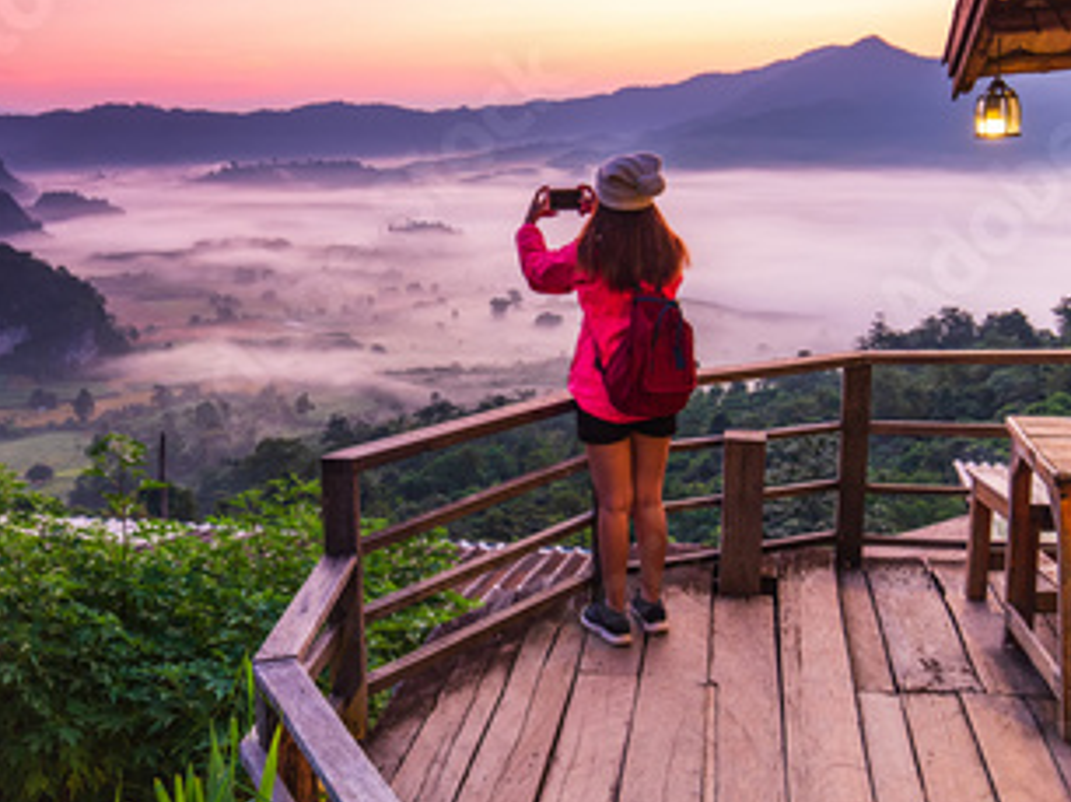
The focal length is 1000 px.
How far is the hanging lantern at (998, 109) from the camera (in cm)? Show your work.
Endpoints: (997, 77), (997, 140)
True size ~ 35.1 cm
Size in the image = 140 - 77 = 63 px
Distance from the camera = focal length * true size / size in the image = 1000 * 35.1 / 63 = 557.1 cm
